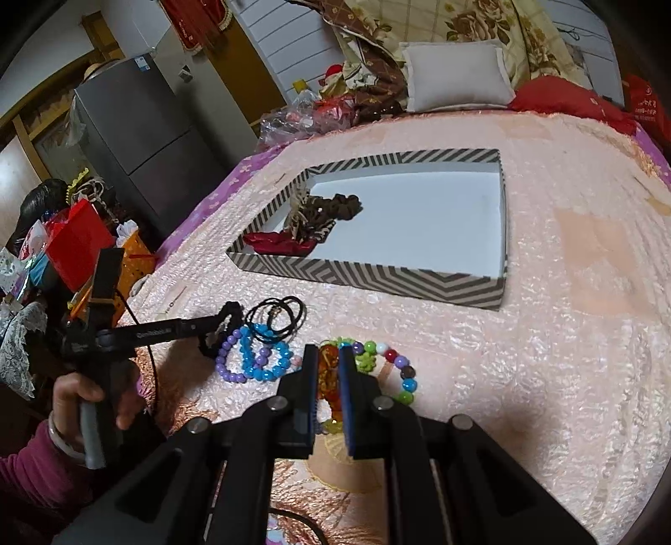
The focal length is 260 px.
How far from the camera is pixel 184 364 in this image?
27.4 centimetres

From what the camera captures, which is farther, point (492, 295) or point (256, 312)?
point (256, 312)

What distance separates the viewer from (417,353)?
174mm

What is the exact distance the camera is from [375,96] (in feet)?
2.455

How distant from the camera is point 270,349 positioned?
238 mm

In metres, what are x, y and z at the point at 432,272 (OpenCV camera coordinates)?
(0.076, -0.010, 0.168)

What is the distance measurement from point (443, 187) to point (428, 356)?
227mm

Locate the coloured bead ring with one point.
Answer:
[390,369]

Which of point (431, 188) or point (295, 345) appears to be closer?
point (295, 345)

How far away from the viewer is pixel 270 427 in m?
0.069

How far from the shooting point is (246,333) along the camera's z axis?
0.825 feet

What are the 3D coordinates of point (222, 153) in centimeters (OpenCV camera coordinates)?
(-76.9, -100.7, 164.2)

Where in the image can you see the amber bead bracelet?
[327,373]

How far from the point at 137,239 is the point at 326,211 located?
557mm

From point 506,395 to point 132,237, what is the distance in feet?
2.530

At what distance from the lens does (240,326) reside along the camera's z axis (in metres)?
0.275

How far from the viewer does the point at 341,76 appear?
825 mm

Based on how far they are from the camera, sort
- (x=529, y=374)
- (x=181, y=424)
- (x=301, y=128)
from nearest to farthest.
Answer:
(x=529, y=374)
(x=181, y=424)
(x=301, y=128)

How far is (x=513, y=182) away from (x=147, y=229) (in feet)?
5.373
